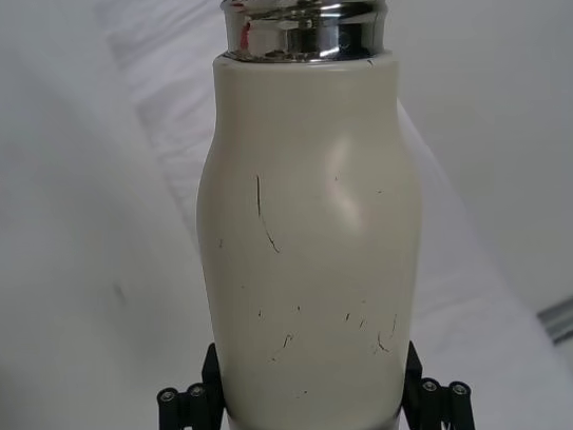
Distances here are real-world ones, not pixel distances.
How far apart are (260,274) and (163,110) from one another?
562mm

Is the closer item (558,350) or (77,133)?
(77,133)

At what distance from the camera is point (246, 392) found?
0.450 ft

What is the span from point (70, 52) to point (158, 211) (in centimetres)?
20.4

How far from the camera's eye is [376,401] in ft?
0.450

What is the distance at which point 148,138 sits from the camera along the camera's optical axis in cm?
54.0

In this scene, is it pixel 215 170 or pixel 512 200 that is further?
pixel 512 200

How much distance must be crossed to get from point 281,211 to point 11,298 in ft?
0.717

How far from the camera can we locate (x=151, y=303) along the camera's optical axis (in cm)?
36.9

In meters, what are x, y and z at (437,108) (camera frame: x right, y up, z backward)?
(0.224, 0.159, -0.612)

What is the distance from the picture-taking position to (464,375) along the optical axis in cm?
45.5

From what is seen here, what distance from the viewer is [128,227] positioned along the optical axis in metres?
0.396

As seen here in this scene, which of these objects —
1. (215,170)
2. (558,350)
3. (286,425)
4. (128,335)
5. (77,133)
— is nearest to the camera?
(215,170)

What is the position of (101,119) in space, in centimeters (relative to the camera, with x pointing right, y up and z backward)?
(-20.1, 10.4, -45.4)

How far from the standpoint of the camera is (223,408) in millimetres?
151

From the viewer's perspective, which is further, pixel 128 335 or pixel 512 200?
pixel 512 200

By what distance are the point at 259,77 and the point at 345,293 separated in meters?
0.060

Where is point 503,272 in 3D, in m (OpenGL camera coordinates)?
(0.249, -0.066, -0.468)

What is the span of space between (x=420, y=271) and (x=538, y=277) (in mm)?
264

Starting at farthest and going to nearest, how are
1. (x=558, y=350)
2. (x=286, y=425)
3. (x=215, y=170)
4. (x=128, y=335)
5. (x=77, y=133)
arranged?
(x=558, y=350), (x=77, y=133), (x=128, y=335), (x=286, y=425), (x=215, y=170)

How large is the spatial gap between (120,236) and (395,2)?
1.663 ft

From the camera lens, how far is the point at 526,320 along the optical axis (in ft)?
1.469

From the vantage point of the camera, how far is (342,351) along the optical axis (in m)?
0.122
